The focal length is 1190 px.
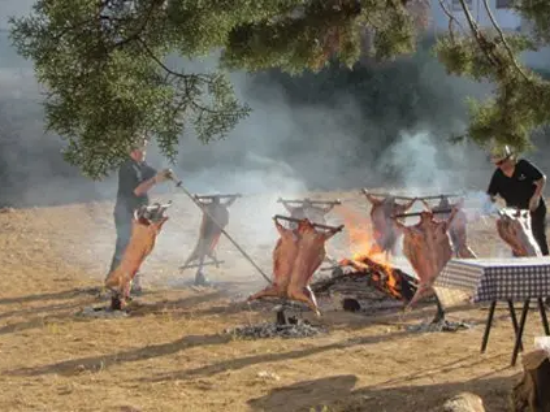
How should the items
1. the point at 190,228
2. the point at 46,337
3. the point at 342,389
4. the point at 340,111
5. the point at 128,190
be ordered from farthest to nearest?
the point at 340,111, the point at 190,228, the point at 128,190, the point at 46,337, the point at 342,389

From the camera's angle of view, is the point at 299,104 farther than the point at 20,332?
Yes

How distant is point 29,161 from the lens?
2948 centimetres

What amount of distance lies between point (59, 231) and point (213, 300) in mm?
7953

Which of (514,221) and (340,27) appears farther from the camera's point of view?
(514,221)

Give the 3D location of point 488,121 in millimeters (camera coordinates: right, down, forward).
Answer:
(1814, -719, 10106)

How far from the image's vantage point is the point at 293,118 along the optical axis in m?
30.7

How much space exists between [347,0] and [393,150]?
20253 millimetres

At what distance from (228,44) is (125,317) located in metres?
4.89

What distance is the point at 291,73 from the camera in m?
9.34

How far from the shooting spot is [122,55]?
21.7ft

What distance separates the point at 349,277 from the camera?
1346 centimetres

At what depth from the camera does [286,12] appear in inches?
334

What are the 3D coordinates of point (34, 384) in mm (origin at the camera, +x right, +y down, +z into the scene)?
(-1890, 1401, 9463)

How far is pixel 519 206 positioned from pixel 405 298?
5.74 feet

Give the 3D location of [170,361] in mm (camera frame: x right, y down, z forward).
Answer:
(-880, 1321, 10147)

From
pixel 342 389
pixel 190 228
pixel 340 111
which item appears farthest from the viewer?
pixel 340 111

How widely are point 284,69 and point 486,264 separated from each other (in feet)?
8.57

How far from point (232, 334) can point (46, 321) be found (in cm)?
231

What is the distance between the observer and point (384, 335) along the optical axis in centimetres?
1103

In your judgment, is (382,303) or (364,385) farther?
(382,303)

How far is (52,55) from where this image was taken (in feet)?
21.3

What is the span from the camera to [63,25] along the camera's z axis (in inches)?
254
